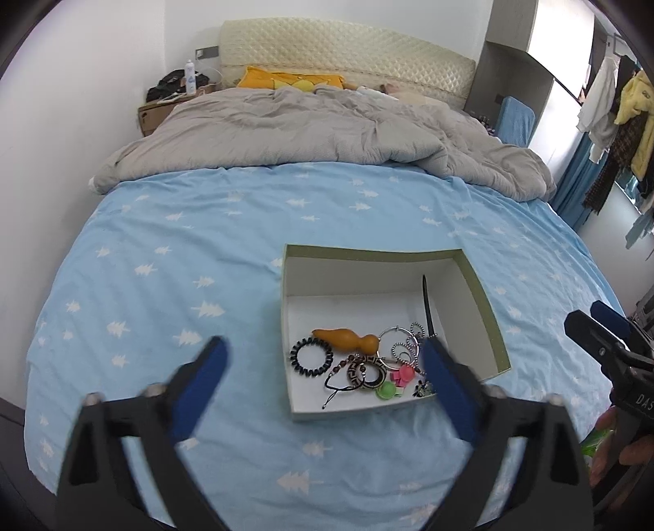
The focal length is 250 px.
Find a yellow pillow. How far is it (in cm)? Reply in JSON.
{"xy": [285, 80], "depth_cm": 109.9}
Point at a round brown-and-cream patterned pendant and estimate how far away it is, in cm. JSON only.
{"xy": [366, 374], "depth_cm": 29.6}
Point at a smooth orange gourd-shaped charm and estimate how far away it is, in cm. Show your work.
Pixel: (346, 339)
Edges: (312, 336), (378, 345)
Span in pixels = sqrt((378 - 312)**2 + (345 - 336)**2) = 67 px
Actual span ~ 8.5 cm
Depth = focal length * actual span / span in pixels = 250 * 8.5 / 67 = 31.7 cm
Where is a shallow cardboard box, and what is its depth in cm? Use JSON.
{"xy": [482, 302], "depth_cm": 26.7}
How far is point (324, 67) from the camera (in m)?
1.186
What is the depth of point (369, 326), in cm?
34.0
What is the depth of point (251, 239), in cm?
41.6
